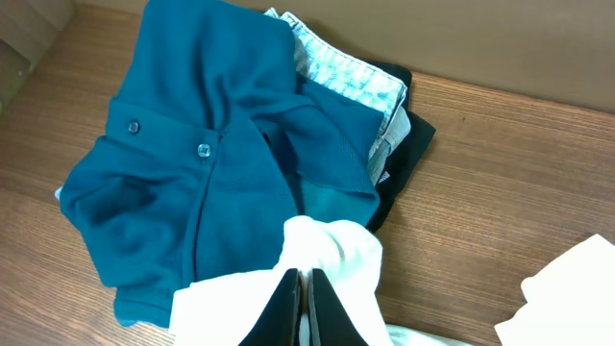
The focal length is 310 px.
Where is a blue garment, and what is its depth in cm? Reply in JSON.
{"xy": [183, 195], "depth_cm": 23.2}
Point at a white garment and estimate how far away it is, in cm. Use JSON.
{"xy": [564, 317], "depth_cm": 26.4}
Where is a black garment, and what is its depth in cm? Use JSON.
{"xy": [405, 158], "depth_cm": 30.5}
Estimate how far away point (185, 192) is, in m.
0.23
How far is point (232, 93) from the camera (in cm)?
25.4
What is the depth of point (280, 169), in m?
0.21
